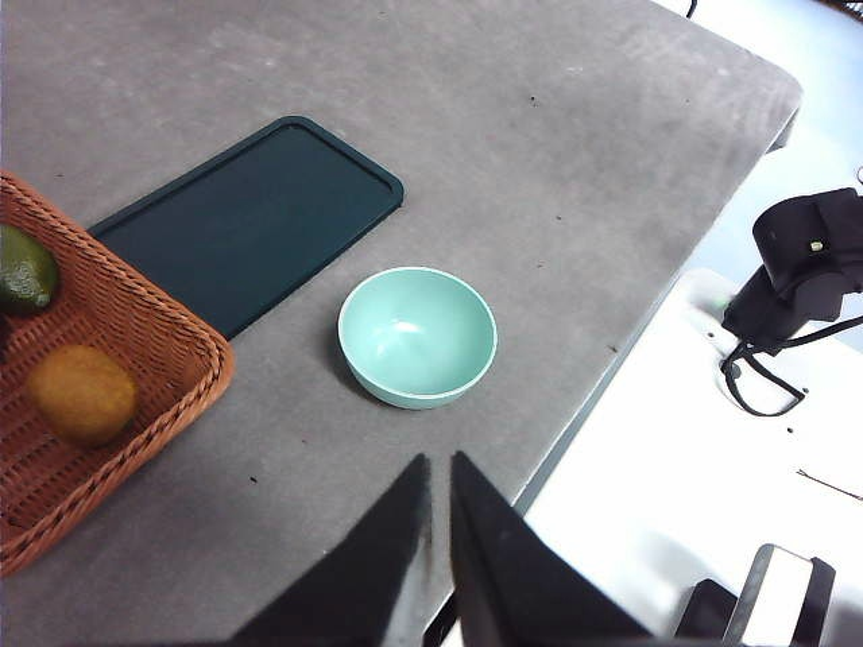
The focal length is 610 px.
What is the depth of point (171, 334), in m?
0.428
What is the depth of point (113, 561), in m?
0.387
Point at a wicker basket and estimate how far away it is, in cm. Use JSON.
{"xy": [105, 309], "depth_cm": 45.5}
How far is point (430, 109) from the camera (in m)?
0.699
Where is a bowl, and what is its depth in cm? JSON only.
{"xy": [418, 330], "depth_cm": 51.7}
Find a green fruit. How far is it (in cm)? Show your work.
Location: (28, 266)
Edges: (28, 235), (28, 313)
Span in pixels = 313 − 235 = 78 px
True span ≈ 5.7 cm
Depth = focal length × true span / span in pixels = 610 × 5.7 / 78 = 44.6 cm
